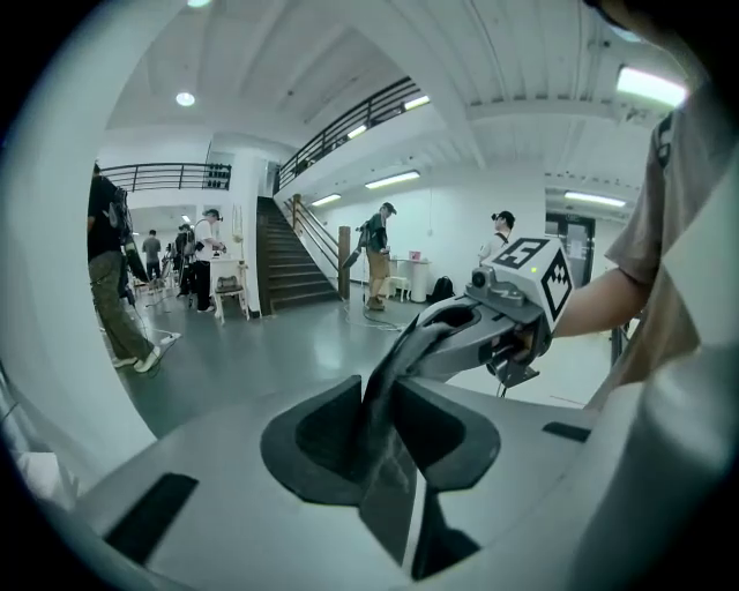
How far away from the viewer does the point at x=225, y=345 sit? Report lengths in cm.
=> 130 cm
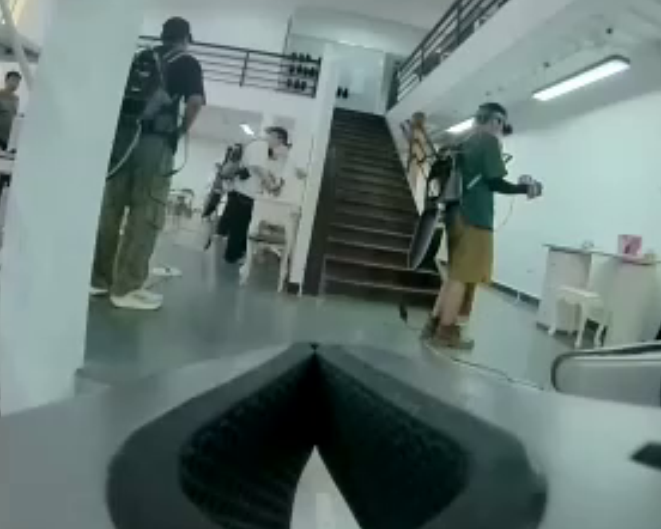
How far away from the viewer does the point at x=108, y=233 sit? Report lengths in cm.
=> 197 cm
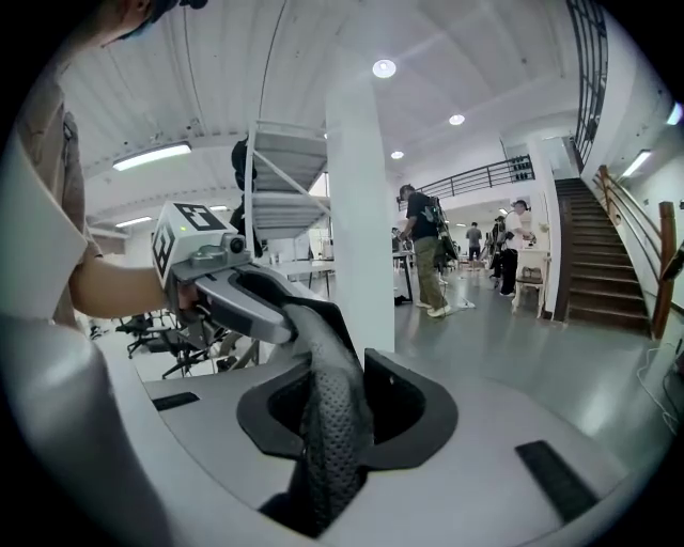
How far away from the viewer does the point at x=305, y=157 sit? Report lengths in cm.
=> 105 cm
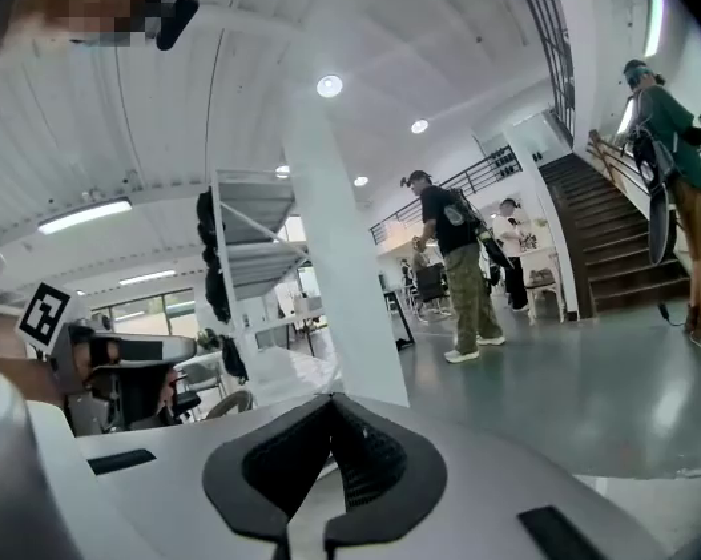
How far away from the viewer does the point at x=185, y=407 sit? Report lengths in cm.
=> 133 cm
